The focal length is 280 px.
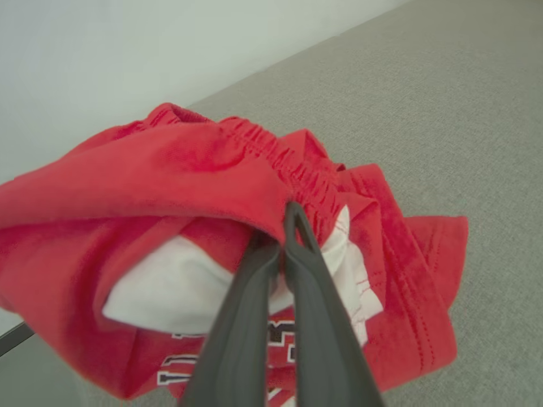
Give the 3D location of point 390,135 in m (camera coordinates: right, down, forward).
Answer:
(0.115, -0.065, 0.269)

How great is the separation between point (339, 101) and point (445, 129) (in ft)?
0.354

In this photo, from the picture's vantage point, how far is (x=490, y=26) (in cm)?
36.7

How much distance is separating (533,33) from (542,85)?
0.118 metres

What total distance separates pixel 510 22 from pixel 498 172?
0.952 feet

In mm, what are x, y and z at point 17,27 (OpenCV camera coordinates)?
(-302, -209, 311)

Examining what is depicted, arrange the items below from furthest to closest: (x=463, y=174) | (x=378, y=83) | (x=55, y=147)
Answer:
(x=55, y=147), (x=378, y=83), (x=463, y=174)

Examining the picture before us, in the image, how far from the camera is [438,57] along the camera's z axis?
13.31 inches

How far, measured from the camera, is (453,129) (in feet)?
0.883

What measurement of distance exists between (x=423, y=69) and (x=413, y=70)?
0.012 metres

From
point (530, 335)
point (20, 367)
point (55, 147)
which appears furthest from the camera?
point (20, 367)

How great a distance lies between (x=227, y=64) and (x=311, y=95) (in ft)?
0.662

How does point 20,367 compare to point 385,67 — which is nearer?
point 385,67

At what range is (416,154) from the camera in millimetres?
254

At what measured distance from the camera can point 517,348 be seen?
6.05 inches

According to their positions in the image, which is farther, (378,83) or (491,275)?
(378,83)

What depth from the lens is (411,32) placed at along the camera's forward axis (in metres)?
0.377

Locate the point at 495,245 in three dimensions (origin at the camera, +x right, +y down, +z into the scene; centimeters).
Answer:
(15.8, 2.9, 19.5)

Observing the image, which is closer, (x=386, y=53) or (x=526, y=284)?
(x=526, y=284)

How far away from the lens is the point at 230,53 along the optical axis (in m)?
0.437

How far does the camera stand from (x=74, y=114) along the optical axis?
38.4cm

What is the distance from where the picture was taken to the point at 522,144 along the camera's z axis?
0.811 feet

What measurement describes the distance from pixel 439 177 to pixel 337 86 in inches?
5.97
